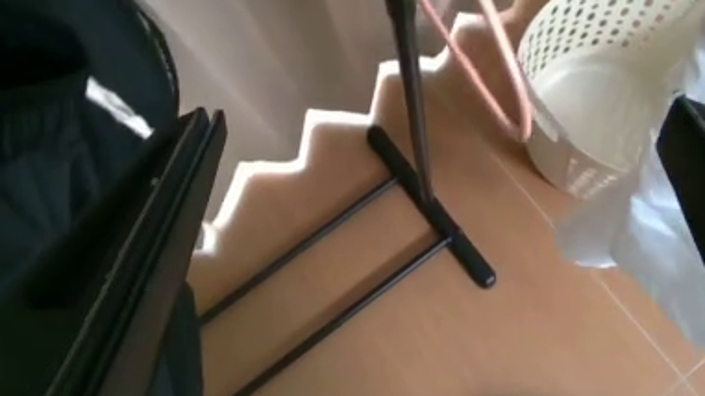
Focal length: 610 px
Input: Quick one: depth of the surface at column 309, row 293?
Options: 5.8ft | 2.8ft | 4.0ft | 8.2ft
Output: 4.0ft
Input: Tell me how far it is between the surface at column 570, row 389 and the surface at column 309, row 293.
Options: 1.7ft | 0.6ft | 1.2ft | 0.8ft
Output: 1.7ft
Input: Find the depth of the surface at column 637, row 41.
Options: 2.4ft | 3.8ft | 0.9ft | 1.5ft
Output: 3.8ft
